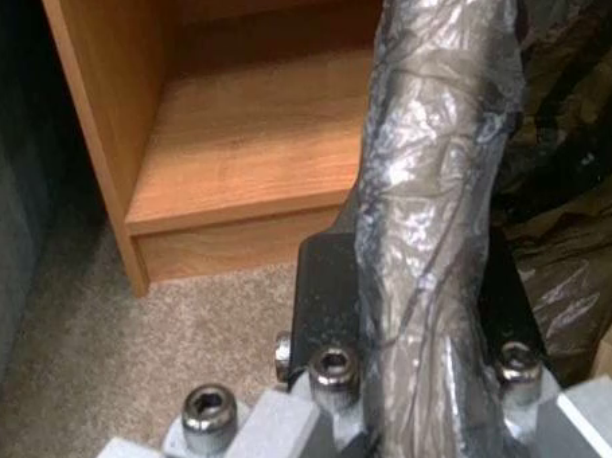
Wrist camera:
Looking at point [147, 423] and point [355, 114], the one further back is point [355, 114].
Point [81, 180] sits 74.9 cm from the camera.
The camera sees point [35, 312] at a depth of 63.6 cm.
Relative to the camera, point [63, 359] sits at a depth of 59.8 cm.
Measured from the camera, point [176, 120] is 68.5 cm away.
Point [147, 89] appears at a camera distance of 67.6 cm.
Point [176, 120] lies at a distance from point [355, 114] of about 18.7 cm.
